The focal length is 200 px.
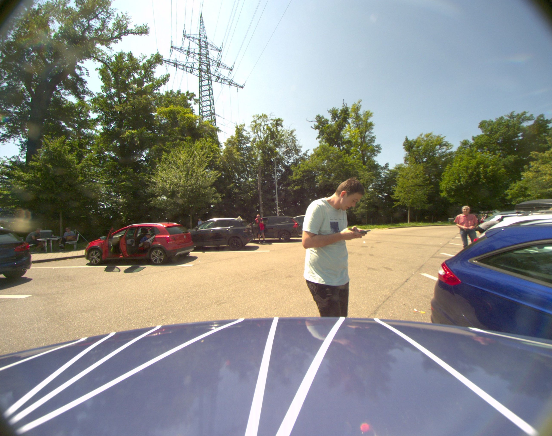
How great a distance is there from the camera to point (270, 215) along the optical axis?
27.6 meters

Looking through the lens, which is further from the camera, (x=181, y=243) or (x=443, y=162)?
(x=443, y=162)

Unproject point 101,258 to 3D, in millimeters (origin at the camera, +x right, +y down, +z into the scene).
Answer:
(-6248, 1438, 6995)

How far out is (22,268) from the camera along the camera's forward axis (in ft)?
17.6

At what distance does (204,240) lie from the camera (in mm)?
9539

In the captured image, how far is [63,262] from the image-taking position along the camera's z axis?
8248 mm

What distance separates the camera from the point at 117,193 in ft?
76.9

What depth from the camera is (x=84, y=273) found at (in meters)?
6.49

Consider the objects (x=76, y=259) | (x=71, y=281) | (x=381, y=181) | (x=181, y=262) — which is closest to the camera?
(x=71, y=281)

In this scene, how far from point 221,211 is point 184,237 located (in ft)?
51.8

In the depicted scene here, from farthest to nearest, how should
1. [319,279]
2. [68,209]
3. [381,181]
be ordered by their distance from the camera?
[381,181] → [68,209] → [319,279]

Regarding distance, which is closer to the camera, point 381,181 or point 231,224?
point 231,224

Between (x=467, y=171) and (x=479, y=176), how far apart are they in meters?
1.28

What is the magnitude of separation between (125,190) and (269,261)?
21743 mm

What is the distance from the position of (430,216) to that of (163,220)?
45904 mm

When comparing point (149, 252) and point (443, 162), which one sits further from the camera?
point (443, 162)

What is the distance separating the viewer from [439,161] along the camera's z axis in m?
38.5

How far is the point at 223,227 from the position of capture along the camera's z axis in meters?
10.4

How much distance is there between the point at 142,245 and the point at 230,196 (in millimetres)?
18381

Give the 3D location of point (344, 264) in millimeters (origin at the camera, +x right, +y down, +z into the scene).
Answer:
(557, 379, 1582)

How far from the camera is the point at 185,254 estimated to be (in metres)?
7.44

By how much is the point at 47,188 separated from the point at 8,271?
8821 millimetres

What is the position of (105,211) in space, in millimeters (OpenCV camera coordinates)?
(-16034, -583, 18356)
